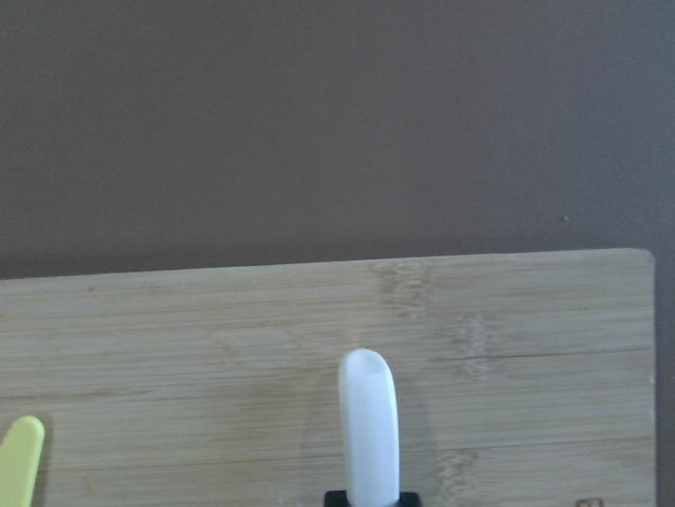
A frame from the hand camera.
(1) Quick one: depth of the surface at (206,72) (mm)? Tell me briefly.
Solution: Approximately 176 millimeters.
(2) From where this photo was taken, how far away is the surface at (56,32) (mm)? Answer in a sentence.
Solution: It's 175 millimeters away.
(3) Find the depth of the surface at (614,321). (Unit: mm) Tell me briefly.
Solution: Depth: 166 millimeters.
(4) Give me the depth of the surface at (211,299). (Unit: mm) Answer in a sentence.
Solution: I'd estimate 163 millimeters.
(5) The surface at (143,130) — depth (mm)? Answer in a sentence.
Solution: That's 176 millimeters.
(6) Please tell me the depth of the surface at (402,158) as seen from the camera. (Unit: mm) Answer in a sentence.
Solution: Its depth is about 178 millimeters.
(7) Compute the norm of the vector from the surface at (143,130) to the surface at (264,64). (Unit: mm) Tell me briefly.
Solution: Close to 49 millimeters.
